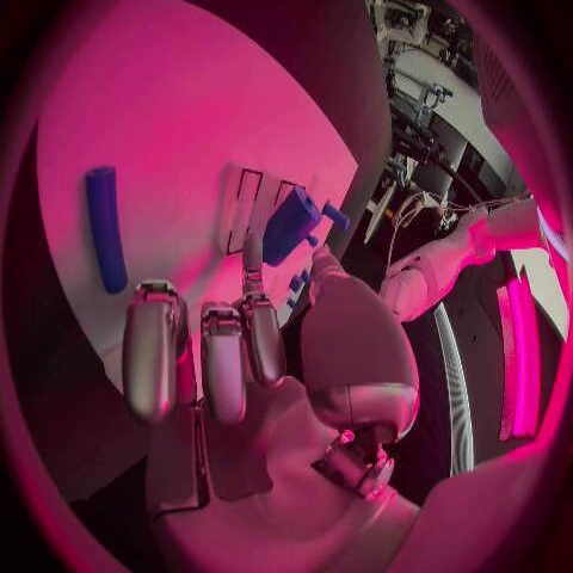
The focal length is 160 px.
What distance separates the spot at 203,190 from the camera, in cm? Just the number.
9.1

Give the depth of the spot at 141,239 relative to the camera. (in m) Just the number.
0.072

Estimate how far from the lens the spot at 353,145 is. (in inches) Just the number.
8.4

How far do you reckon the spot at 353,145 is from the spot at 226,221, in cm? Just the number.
24.2

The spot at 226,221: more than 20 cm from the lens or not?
nope

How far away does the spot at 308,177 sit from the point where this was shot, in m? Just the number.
0.172

